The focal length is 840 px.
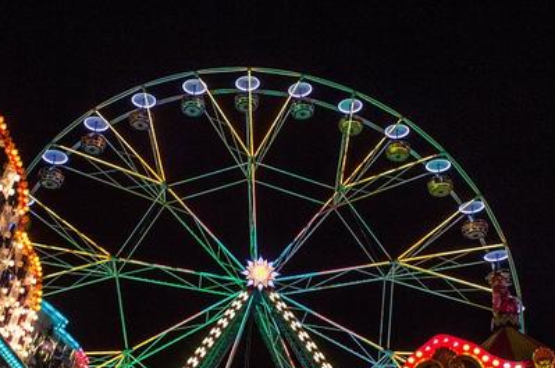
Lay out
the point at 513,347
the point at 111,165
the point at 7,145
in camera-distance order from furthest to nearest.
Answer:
the point at 111,165 > the point at 513,347 > the point at 7,145

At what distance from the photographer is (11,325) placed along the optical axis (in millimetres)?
8637

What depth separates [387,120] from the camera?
1723 cm

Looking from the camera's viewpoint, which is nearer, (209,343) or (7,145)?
(7,145)

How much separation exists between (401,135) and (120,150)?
224 inches

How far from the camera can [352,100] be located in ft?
54.2

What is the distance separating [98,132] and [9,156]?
8.47 meters

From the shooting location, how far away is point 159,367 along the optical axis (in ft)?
93.2

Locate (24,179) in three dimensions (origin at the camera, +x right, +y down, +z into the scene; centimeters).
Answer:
(-250, -4, 817)

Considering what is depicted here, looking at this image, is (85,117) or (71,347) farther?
(85,117)

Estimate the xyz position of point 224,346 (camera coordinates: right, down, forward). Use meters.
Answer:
(-0.97, 3.01, 15.39)

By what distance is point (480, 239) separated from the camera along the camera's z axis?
17.2 m

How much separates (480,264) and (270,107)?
544 centimetres

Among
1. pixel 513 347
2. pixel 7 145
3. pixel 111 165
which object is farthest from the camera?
pixel 111 165

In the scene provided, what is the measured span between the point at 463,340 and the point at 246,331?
8189mm

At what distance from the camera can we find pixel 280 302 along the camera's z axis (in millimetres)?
15723

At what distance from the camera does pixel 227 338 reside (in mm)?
15429

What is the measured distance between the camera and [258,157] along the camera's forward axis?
635 inches

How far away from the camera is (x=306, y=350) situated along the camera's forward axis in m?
15.2

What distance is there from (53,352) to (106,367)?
703 cm

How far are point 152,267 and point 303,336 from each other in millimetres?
3235

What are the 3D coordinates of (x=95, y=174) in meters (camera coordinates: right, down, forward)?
(-3.77, -0.21, 17.26)
